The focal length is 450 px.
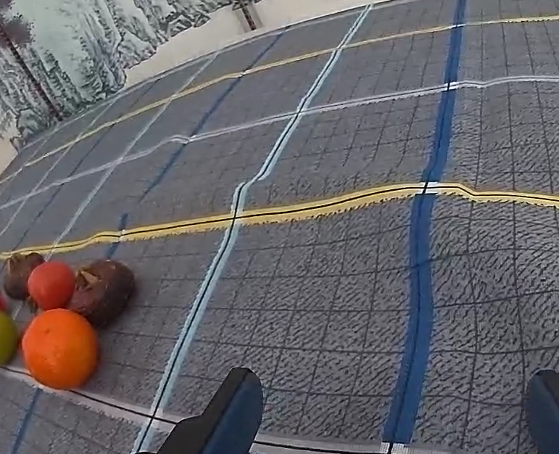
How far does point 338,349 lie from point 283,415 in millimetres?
31

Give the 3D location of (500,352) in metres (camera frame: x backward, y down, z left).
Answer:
(-0.120, 0.038, -0.066)

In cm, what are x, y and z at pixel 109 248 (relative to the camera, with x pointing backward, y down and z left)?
(-29.2, 1.3, 11.8)

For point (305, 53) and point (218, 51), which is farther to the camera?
point (218, 51)

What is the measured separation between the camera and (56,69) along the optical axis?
2.685 feet

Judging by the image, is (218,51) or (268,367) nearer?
(268,367)

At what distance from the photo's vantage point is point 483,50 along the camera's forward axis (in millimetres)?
267

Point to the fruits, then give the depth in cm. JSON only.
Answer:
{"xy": [60, 349], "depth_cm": 19.2}

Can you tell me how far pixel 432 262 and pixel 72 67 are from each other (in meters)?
0.89

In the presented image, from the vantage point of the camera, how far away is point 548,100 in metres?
0.20

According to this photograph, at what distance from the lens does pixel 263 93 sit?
36.2 cm

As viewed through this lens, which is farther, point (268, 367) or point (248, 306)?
point (248, 306)

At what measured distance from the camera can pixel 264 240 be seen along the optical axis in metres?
0.22

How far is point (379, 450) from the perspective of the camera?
0.388 feet

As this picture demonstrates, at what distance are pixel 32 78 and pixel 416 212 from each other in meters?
0.95

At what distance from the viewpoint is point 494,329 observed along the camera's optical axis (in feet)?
0.41

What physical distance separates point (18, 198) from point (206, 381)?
52.5 centimetres

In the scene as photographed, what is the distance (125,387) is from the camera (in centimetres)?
19.1
